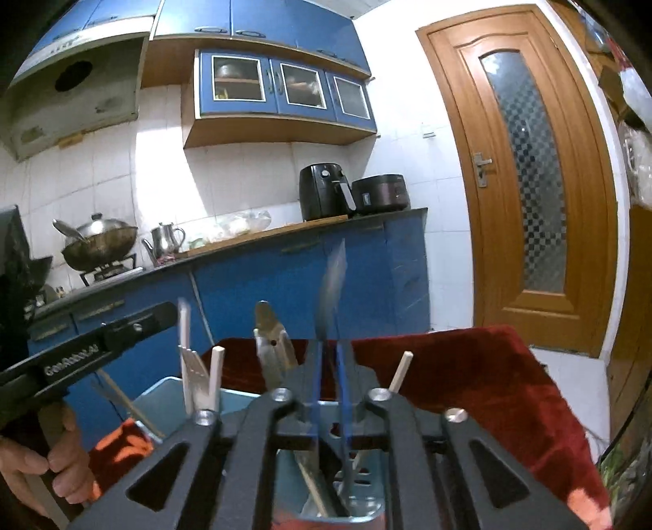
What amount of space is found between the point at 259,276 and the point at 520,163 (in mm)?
1259

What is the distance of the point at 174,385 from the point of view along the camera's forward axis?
17.7 cm

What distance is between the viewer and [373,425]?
0.068m

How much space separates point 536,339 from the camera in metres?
0.971

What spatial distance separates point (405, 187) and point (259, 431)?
143.3cm

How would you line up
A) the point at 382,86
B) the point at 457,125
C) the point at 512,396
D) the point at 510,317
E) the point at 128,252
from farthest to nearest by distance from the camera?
1. the point at 382,86
2. the point at 510,317
3. the point at 457,125
4. the point at 128,252
5. the point at 512,396

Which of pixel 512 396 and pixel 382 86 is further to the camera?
pixel 382 86

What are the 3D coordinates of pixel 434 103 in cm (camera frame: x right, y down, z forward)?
(59.1, -98.8, 102.0)

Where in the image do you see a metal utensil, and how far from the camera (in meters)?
[269,338], 0.141 meters

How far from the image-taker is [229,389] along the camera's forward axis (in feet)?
1.078

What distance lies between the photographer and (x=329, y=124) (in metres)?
1.128

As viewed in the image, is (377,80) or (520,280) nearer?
(520,280)

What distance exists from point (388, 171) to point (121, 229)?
1423mm

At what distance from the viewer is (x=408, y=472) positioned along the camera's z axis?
0.044 metres

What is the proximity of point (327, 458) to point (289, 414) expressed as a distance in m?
0.095

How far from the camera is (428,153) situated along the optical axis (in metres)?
1.181

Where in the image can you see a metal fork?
[332, 281]

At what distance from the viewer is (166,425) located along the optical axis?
159 mm

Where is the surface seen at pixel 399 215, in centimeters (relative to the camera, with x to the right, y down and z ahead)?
(35.1, -32.9, 114.7)
